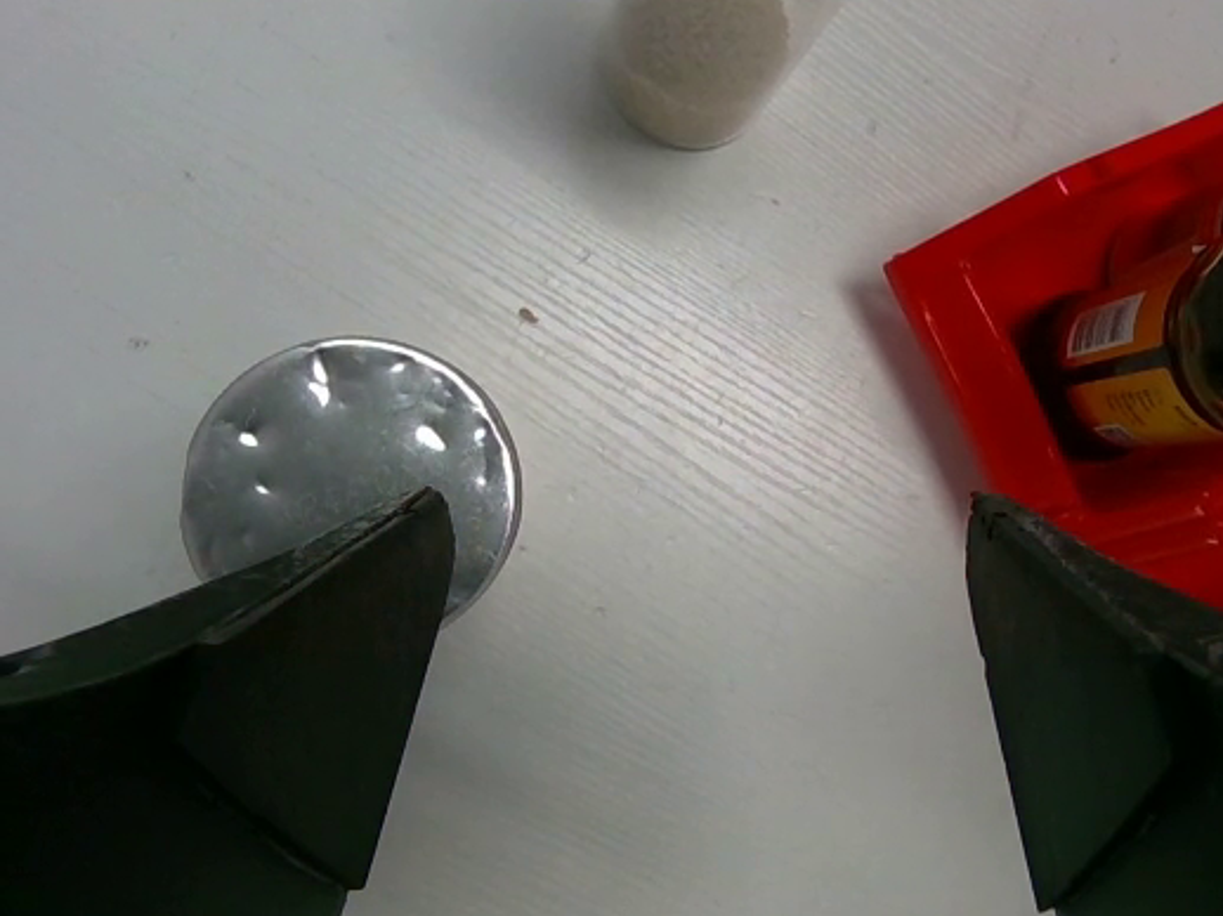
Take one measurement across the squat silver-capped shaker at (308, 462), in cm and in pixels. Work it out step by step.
Actual size ≈ 5.6 cm
Opposite edges: (189, 442), (519, 498)
Size in the image = √((519 − 189)² + (498 − 442)²) = 335 px
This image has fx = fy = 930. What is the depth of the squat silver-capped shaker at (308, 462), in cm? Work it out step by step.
Depth = focal length × actual size / size in the image = 930 × 5.6 / 335 = 15.5 cm
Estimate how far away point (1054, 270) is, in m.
0.370
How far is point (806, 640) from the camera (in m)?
0.336
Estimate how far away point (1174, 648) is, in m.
0.083
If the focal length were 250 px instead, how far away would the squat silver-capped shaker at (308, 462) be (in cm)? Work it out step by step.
Depth = focal length × actual size / size in the image = 250 × 5.6 / 335 = 4.2 cm
